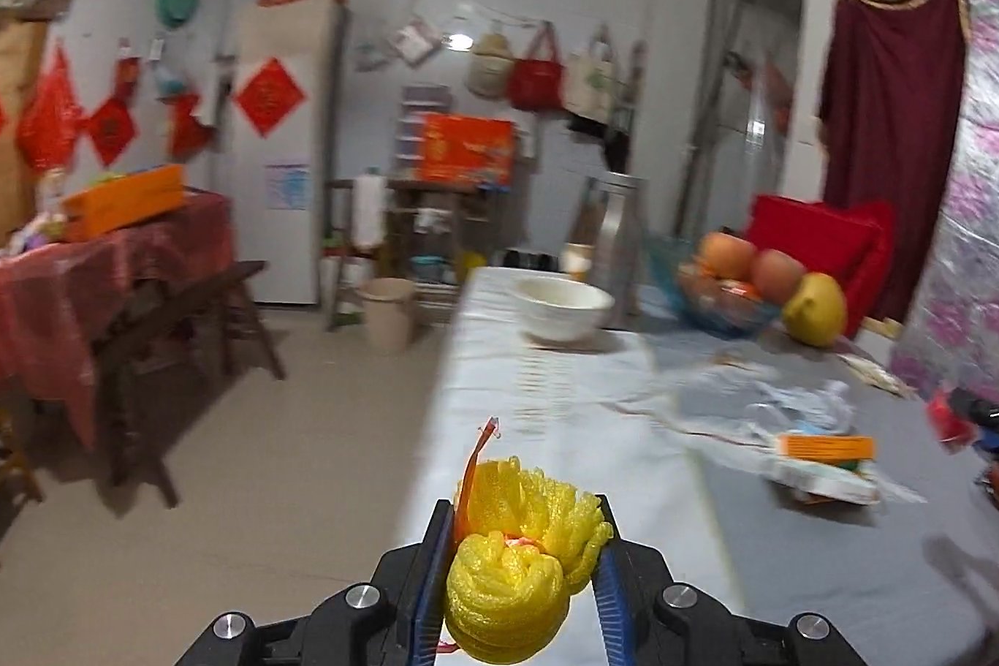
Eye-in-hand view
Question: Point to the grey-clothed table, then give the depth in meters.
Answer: (851, 574), 0.26m

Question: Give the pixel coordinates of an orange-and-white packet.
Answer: (826, 464)

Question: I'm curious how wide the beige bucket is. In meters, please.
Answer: Around 0.25m across.

